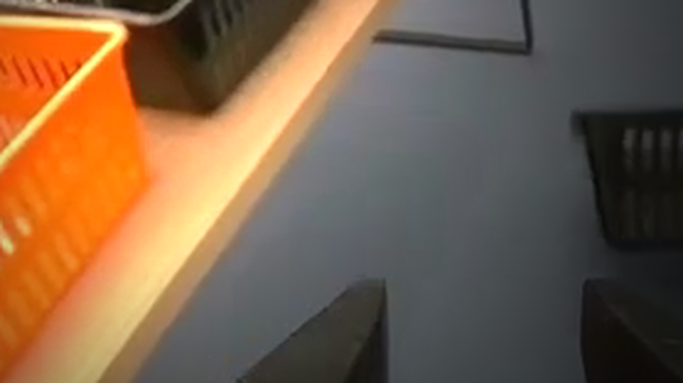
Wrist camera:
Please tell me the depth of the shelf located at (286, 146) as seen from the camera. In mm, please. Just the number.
289
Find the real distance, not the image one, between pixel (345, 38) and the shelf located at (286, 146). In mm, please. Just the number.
56
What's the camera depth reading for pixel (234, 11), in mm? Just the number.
280
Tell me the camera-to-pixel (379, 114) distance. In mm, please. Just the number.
516
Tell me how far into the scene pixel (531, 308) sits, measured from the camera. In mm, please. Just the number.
379
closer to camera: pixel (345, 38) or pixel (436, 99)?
pixel (345, 38)
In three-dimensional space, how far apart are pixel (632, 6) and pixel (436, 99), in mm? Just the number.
153
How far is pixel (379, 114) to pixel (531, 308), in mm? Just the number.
185
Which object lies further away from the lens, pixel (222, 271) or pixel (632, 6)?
pixel (632, 6)
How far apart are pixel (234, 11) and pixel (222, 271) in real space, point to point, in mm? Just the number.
206
